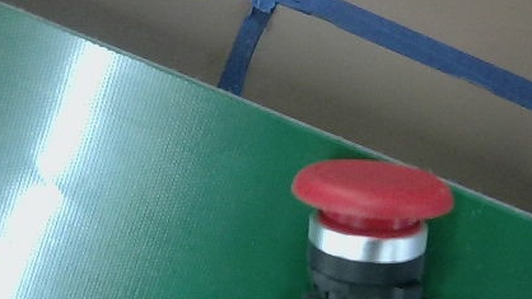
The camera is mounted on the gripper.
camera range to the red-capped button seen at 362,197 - 0.144 metres
